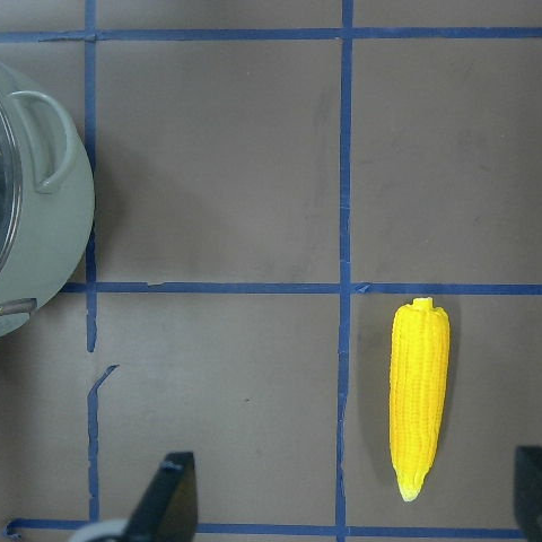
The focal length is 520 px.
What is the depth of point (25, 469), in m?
0.517
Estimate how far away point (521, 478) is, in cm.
14.1
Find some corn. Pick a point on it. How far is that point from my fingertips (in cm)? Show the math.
Where the fingertips would meet: at (351, 461), depth ~ 16.0 cm
Corn: at (421, 330), depth ~ 45.6 cm
Forward = object depth - fingertip depth = 45.6 - 16.0 = 29.6 cm
Right of the fingertips ~ 8.3 cm
Down from the fingertips ~ -0.8 cm
Total distance = sqrt(forward**2 + right**2 + down**2) = sqrt(29.6**2 + 8.3**2 + (-0.8)**2) = 30.8 cm
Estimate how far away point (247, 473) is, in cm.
51.1
